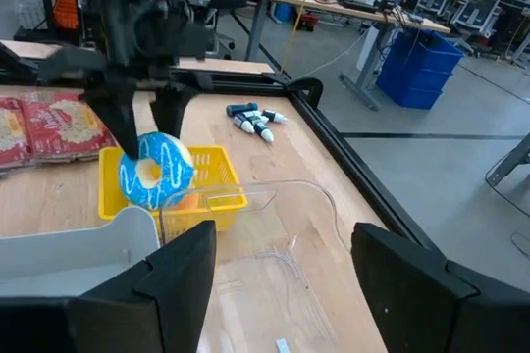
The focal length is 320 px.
**Question:** Could you figure out which of the blue-iced donut located at x=166, y=160 and the basket located at x=216, y=175 is farther away? Format: JSON
**Answer:** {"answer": "basket"}

**Question:** Confirm or deny: the blue-iced donut located at x=166, y=160 is wider than 120 mm. Format: JSON
**Answer:** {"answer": false}

